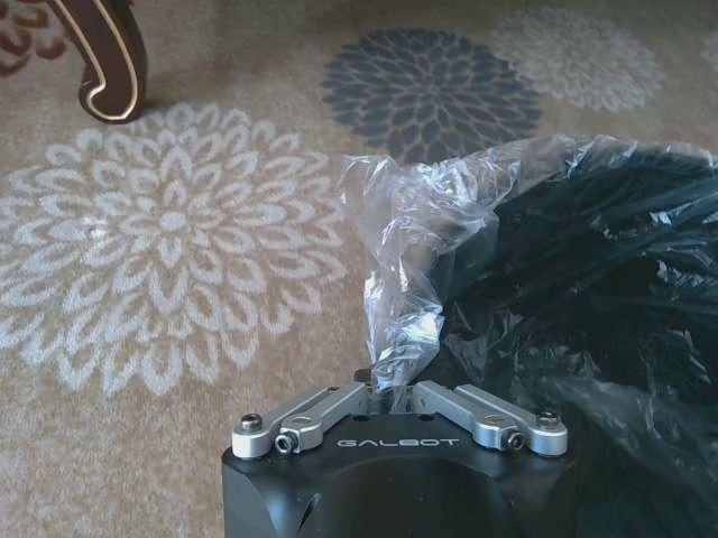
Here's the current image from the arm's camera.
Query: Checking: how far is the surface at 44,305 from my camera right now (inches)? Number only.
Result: 19.1
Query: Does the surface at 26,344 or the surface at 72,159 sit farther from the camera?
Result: surface at 72,159
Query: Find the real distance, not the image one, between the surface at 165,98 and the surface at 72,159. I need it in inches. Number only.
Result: 6.6
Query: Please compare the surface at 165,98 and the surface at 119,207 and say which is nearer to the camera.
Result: surface at 119,207
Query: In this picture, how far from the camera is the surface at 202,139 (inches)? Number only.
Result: 25.2
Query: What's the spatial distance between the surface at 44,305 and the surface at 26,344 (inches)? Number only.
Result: 1.8
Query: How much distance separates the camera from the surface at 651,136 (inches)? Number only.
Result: 30.1
